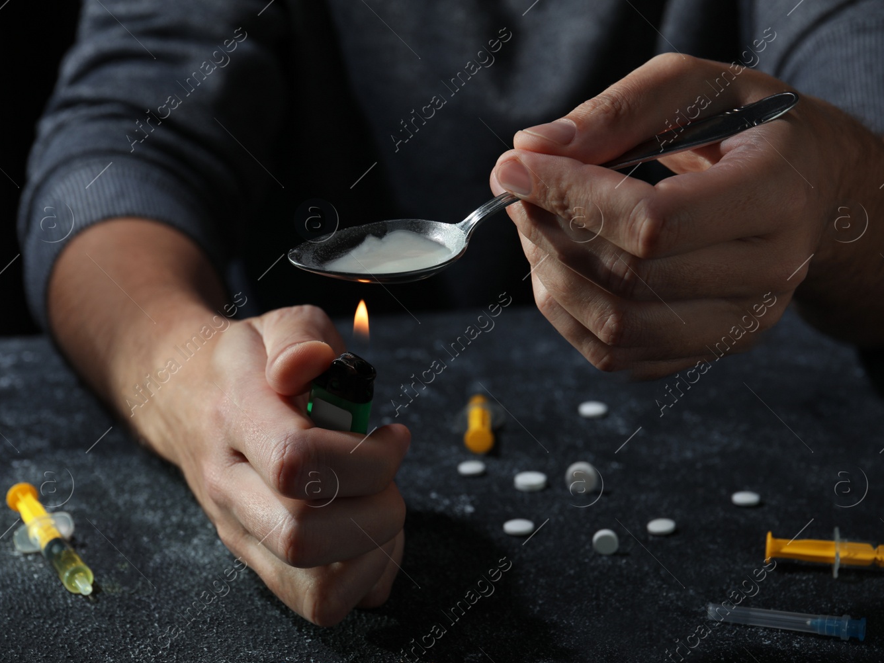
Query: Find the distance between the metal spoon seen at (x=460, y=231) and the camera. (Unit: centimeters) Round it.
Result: 37 centimeters from the camera.
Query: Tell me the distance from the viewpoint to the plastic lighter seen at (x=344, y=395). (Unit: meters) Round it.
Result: Depth: 0.36 meters.
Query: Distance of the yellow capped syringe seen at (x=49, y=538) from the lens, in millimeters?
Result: 411 millimeters or so.
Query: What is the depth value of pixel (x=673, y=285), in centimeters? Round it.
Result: 38 centimeters, roughly.
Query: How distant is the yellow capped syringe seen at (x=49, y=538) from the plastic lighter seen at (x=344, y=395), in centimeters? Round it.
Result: Roughly 14 centimeters.
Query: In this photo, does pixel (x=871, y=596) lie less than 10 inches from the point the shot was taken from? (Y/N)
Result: N
